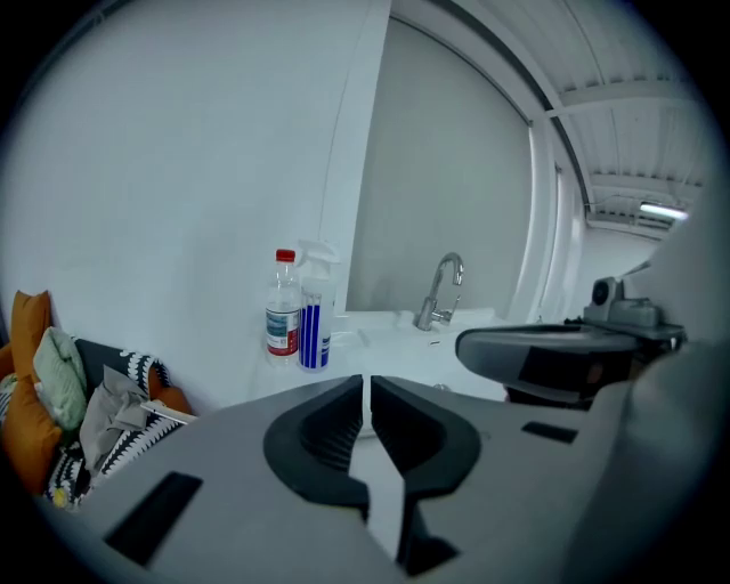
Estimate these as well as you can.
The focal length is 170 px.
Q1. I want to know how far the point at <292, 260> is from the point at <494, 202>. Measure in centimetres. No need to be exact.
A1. 121 centimetres

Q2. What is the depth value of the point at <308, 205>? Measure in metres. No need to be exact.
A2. 0.41 metres

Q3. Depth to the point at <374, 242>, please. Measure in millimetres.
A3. 678 millimetres

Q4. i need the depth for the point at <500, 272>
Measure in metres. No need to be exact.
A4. 1.05 metres

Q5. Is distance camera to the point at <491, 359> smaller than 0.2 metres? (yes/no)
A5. yes

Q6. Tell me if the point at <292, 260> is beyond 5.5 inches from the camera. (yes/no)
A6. yes

